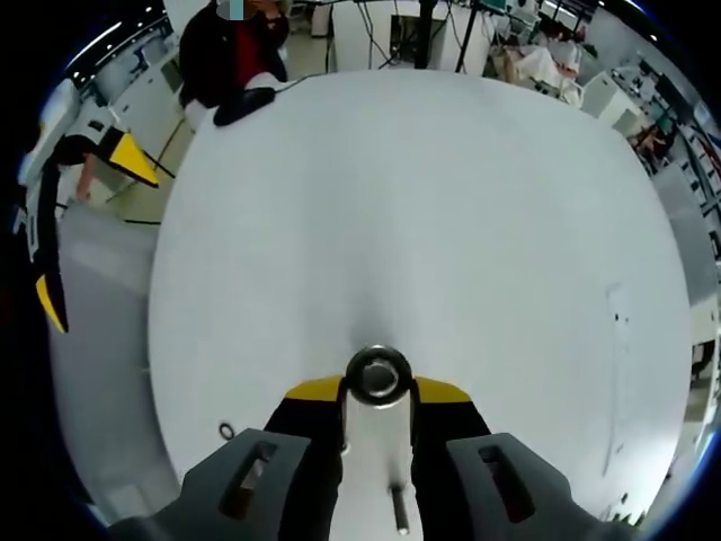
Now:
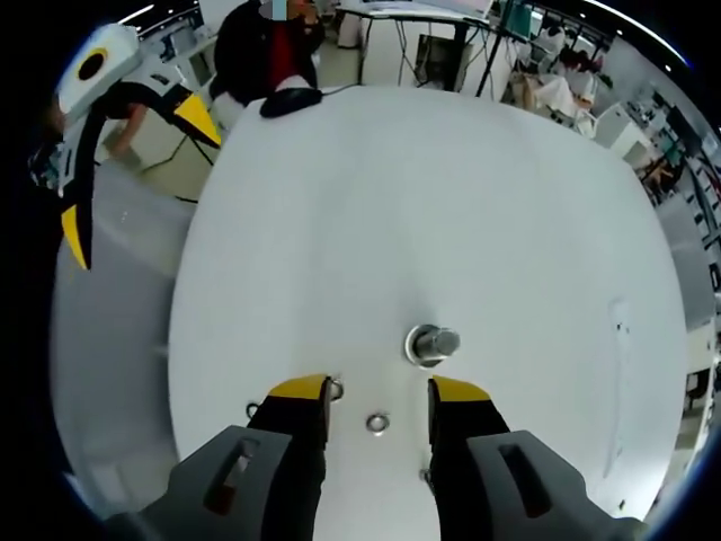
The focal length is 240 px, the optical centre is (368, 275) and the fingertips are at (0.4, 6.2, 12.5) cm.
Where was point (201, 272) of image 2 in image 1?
[168, 294]
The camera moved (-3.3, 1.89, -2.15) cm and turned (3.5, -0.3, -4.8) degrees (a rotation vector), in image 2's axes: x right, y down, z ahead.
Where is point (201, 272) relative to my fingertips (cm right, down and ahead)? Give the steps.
Match in image 1: (168, 294)
Lens distortion: too large to triangulate
Depth ≈ 21.6 cm
Right of the camera ≈ -18.3 cm
Down from the camera ≈ -0.4 cm
From the fingertips = (right, down, depth) − fingertips = (-18.3, -0.4, 21.6) − (0.4, 6.2, 12.5) = (-18.7, -6.6, 9.1) cm
Between the fingers? no
